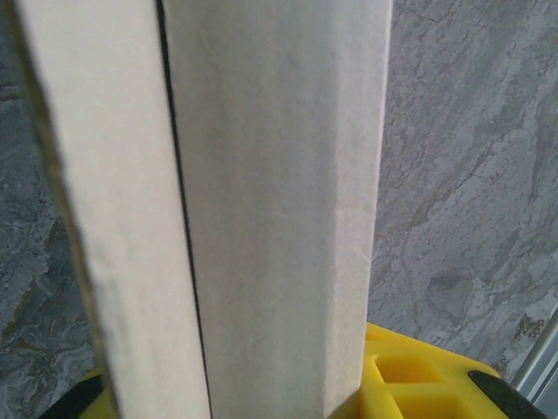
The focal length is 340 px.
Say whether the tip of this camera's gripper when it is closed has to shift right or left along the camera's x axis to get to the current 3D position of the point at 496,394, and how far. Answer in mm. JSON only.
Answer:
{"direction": "right", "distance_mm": 34}

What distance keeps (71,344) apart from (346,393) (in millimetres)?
208

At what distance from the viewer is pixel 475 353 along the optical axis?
0.222m

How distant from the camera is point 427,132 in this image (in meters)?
0.182

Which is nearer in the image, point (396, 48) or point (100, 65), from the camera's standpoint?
point (100, 65)

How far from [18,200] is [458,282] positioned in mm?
255

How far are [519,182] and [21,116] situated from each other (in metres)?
0.269

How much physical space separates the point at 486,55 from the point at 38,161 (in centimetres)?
23.8

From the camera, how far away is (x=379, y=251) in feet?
0.655

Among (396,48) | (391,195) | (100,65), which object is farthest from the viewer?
(391,195)

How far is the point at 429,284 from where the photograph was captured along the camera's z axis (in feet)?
0.678

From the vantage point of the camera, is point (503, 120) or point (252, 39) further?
point (503, 120)

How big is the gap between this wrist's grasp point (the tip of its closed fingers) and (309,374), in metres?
0.033

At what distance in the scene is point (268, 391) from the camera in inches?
2.46

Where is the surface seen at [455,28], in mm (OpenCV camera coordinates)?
(86, -90, 169)

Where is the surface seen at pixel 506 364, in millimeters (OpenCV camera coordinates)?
(149, 103, 225)

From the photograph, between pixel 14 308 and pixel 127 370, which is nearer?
pixel 127 370

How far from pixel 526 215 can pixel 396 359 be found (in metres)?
0.177

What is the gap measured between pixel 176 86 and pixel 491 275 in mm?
220

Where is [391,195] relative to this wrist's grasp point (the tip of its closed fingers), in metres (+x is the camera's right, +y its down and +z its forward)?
(0.059, -0.043, 0.098)

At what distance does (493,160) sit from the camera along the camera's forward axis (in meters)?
0.188

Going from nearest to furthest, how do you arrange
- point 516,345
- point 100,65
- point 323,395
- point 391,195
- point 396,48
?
point 100,65 < point 323,395 < point 396,48 < point 391,195 < point 516,345

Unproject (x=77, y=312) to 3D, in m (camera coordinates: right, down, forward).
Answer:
(-0.123, 0.061, 0.201)

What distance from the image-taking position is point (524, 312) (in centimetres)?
21.5

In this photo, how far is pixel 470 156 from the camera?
18.7 centimetres

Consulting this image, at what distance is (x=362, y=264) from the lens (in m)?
0.058

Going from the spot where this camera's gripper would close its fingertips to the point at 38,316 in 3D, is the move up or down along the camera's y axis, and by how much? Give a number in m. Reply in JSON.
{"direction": "down", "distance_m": 0.028}
